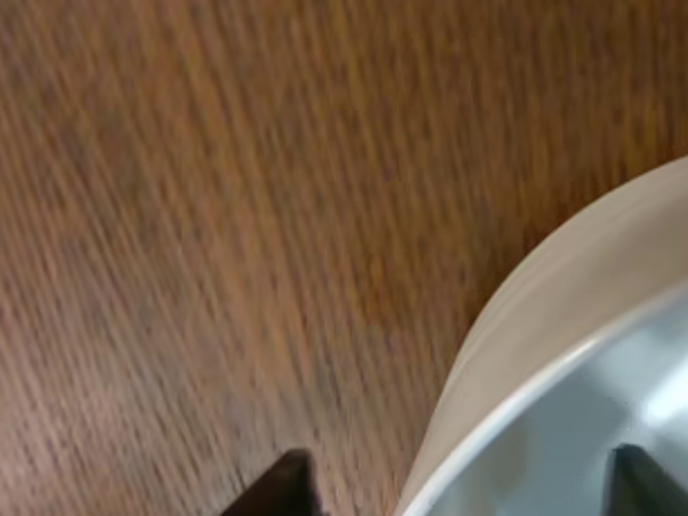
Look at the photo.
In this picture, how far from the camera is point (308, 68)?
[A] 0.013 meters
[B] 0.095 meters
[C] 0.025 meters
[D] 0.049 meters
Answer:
B
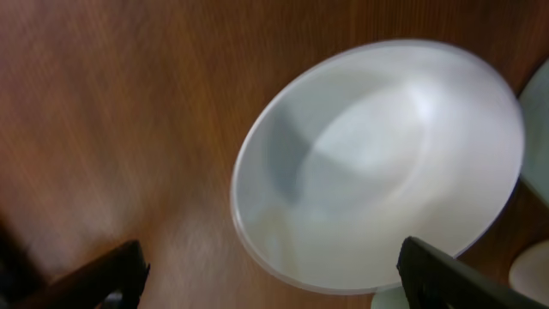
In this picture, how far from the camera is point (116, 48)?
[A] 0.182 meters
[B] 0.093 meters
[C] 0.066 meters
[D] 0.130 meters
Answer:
D
